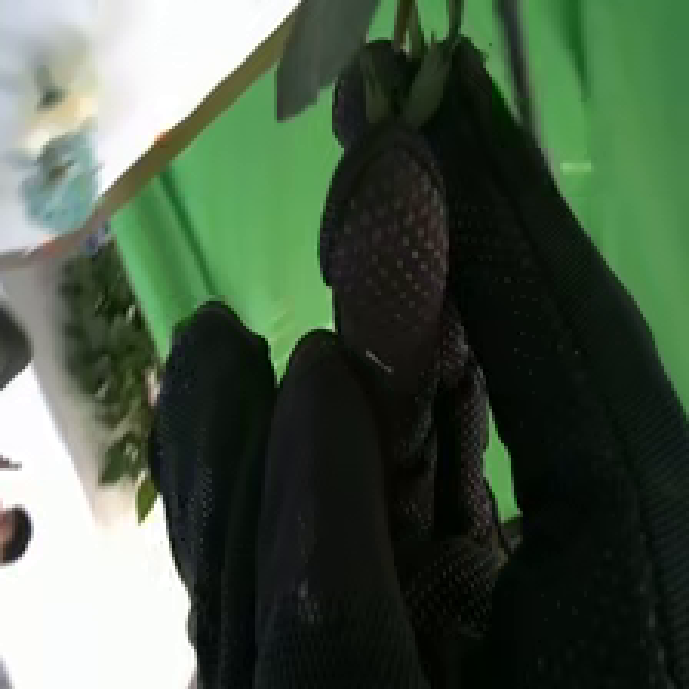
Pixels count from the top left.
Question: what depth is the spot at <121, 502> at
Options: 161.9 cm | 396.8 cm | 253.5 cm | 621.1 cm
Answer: 253.5 cm

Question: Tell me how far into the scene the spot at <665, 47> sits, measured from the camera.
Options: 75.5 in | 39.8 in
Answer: 39.8 in

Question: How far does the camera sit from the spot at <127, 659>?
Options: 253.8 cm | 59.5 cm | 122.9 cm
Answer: 253.8 cm

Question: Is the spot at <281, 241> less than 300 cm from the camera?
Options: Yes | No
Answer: Yes

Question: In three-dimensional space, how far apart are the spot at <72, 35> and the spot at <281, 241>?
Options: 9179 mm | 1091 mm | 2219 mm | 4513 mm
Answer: 1091 mm

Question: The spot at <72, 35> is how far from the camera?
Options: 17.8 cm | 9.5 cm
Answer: 17.8 cm

